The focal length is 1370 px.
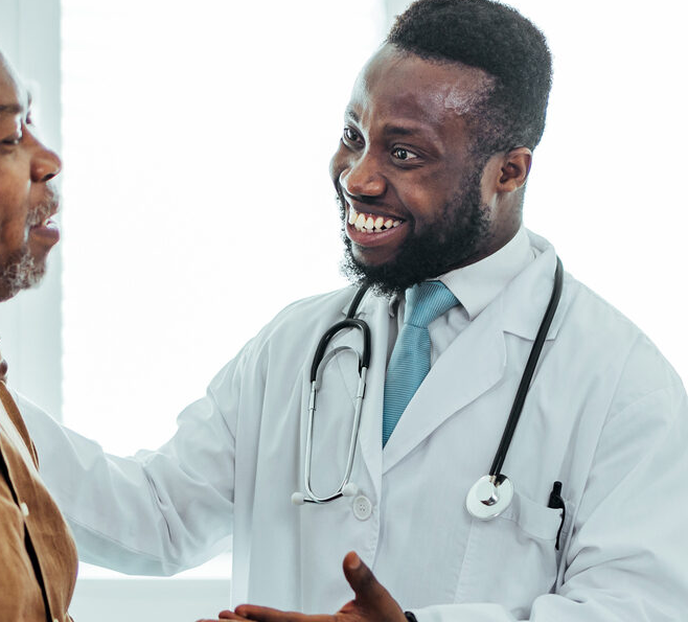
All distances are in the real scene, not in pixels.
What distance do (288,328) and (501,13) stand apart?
0.51 m

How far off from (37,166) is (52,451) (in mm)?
475

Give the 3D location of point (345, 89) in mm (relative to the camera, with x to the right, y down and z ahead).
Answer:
(3, -434, 2719)

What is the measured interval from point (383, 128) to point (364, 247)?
0.49 feet

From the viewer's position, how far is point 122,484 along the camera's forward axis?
1813mm

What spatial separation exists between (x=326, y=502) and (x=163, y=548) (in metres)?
0.28

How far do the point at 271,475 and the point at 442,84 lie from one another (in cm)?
54

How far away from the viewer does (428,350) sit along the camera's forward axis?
70.1 inches

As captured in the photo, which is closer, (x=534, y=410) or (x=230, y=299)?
(x=534, y=410)

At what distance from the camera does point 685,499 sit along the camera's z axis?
1633mm

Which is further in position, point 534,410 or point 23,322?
point 23,322

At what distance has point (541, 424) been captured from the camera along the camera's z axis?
1664 millimetres

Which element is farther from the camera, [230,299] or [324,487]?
[230,299]

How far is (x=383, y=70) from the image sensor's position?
175cm

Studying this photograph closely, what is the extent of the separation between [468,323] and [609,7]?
121cm

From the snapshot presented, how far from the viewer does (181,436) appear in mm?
1925

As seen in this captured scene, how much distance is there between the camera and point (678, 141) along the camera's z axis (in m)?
2.73

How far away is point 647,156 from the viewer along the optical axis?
2.73 metres

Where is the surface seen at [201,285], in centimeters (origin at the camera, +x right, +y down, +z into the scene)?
(-28, -5, 267)

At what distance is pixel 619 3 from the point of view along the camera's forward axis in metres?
2.73

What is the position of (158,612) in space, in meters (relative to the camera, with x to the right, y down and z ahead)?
(-0.32, 0.52, 2.36)
